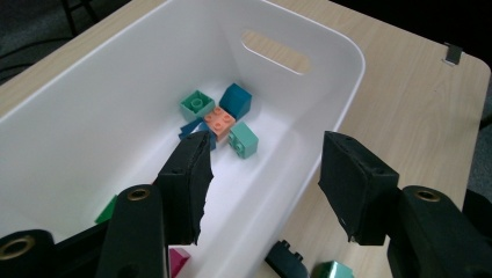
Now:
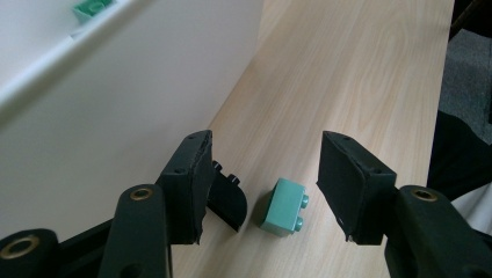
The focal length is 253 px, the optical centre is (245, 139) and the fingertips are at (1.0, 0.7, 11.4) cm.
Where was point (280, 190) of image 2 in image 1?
[333, 269]
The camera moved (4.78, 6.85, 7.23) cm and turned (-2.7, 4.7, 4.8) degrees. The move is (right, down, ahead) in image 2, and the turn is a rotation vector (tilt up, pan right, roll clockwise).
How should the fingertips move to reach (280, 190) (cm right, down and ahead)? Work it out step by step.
Match in image 1: (333, 269)
Lens distortion: small
With the camera's turn undone = (333, 269) rotated by (2.7, -4.7, -4.8) degrees = (318, 245)
Parallax in y = 245 - 190 = 55 px
Pixels from centre = 245 - 139 = 106 px
Depth = (focal length * move down - pixels from centre * move ahead) / parallax = (253 * 6.85 - 106 * 7.23) / 55 = (1733.05 - 766.38) / 55 = 966.67 / 55 = 17.6 cm
Right of the camera = (x - centre x) * depth / focal length = (280 - 245) * 17.6 / 253 = 2.4 cm
Down from the camera = (y - centre y) * depth / focal length = (190 - 139) * 17.6 / 253 = 3.5 cm
Offset = (right, down, depth) - fingertips = (2.4, 3.5, 17.6) - (1.0, 0.7, 11.4) = (1.4, 2.8, 6.2) cm
Between the fingers? no
